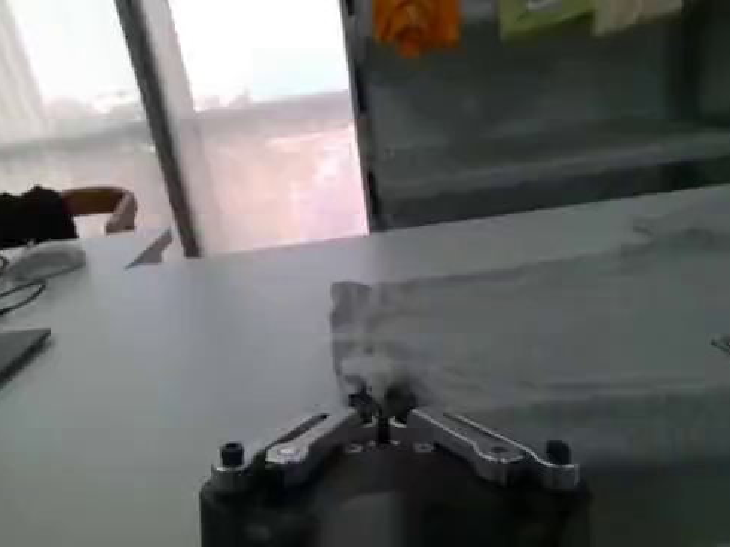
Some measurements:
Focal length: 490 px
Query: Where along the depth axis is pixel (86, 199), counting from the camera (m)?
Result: 1.629m
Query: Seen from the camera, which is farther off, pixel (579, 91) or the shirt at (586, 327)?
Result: pixel (579, 91)
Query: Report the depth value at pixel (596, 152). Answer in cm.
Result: 118.5cm
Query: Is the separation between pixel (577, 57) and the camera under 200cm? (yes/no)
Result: yes
